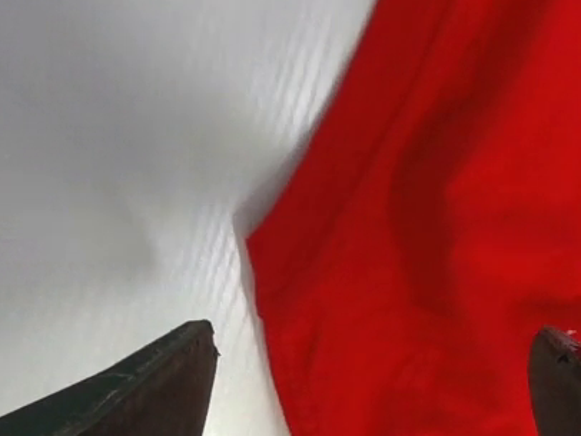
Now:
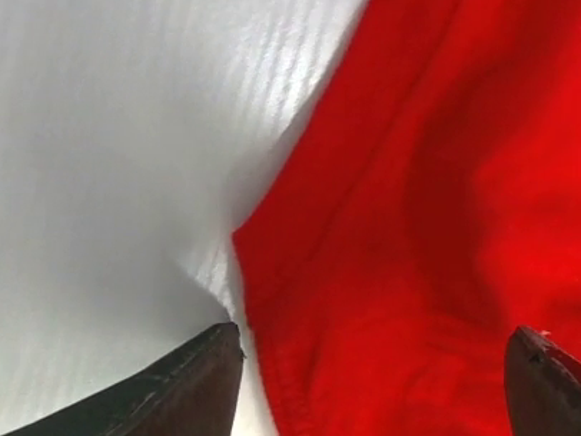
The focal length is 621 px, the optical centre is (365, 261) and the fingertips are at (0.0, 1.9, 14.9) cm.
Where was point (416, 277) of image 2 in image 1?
[399, 277]
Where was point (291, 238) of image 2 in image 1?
[290, 241]
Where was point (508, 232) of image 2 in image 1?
[476, 238]
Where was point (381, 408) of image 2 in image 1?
[368, 387]
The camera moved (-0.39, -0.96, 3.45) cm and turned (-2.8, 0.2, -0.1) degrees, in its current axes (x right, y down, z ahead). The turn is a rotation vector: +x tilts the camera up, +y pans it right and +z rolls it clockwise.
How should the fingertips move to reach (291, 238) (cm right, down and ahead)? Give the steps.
Same point in image 1: (290, 241)
Lens distortion: small
Corrected for the turn = (290, 241) rotated by (2.8, -0.2, 0.1) degrees = (288, 210)
Parallax in y = 210 - 238 = -28 px
Pixels from centre = 210 - 261 = -51 px
Depth = (focal length * move down - pixels from centre * move ahead) / parallax = (621 * (-0.96) - (-51) * 3.45) / (-28) = (-596.16 - (-175.95)) / (-28) = -420.21 / (-28) = 15.0 cm
Right of the camera = (x - centre x) * depth / focal length = (291 - 365) * 15.0 / 621 = -1.8 cm
Down from the camera = (y - centre y) * depth / focal length = (238 - 261) * 15.0 / 621 = -0.6 cm
From the fingertips = (right, down, depth) - fingertips = (-1.8, -0.6, 15.0) - (0.0, 1.9, 14.9) = (-1.8, -2.5, 0.1) cm
Is that point where the fingertips would close? no
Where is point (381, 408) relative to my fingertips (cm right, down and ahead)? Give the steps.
Same point in image 1: (368, 387)
Lens distortion: small
Corrected for the turn = (368, 387) rotated by (2.8, -0.2, 0.1) degrees = (366, 356)
Parallax in y = 356 - 408 = -52 px
Pixels from centre = 356 - 261 = 95 px
Depth = (focal length * move down - pixels from centre * move ahead) / parallax = (621 * (-0.96) - 95 * 3.45) / (-52) = (-596.16 - 327.75) / (-52) = -923.91 / (-52) = 17.8 cm
Right of the camera = (x - centre x) * depth / focal length = (381 - 365) * 17.8 / 621 = 0.5 cm
Down from the camera = (y - centre y) * depth / focal length = (408 - 261) * 17.8 / 621 = 4.2 cm
From the fingertips = (right, down, depth) - fingertips = (0.5, 4.2, 17.8) - (0.0, 1.9, 14.9) = (0.5, 2.3, 2.9) cm
Is that point where the fingertips would close? no
